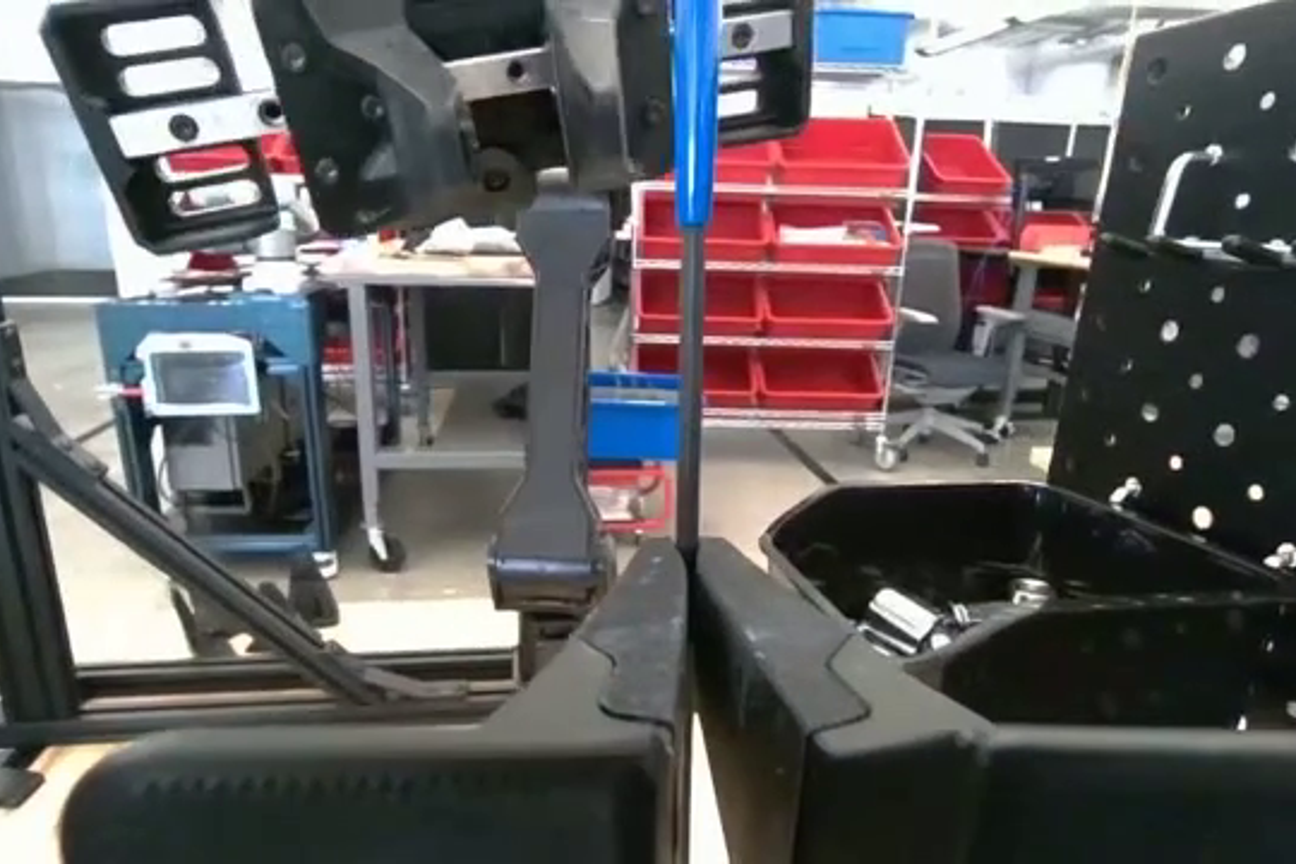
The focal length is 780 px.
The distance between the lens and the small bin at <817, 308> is 3.40 metres.
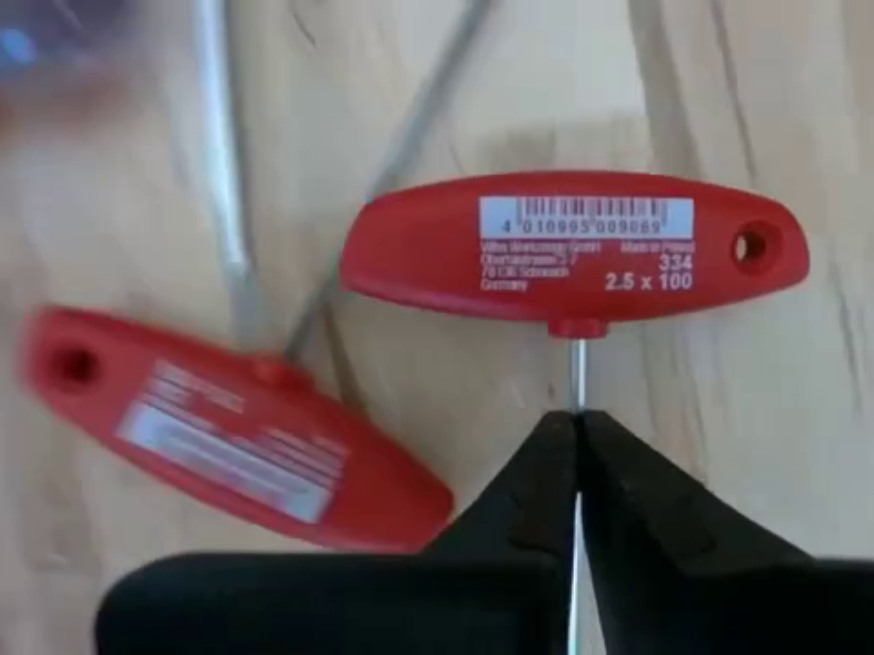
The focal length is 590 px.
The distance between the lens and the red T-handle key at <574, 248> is 0.09 metres.
